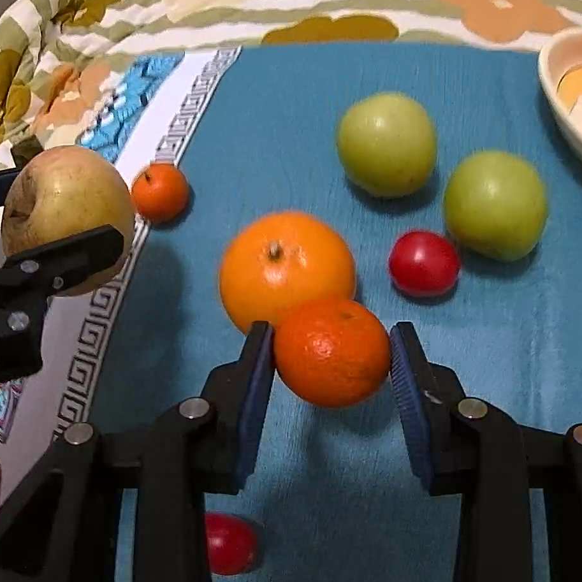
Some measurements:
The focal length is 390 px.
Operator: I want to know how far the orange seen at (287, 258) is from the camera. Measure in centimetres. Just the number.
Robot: 15.5
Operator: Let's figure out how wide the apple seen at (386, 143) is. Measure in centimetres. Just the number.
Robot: 5.2
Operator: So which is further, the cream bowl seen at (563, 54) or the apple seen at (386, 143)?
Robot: cream bowl
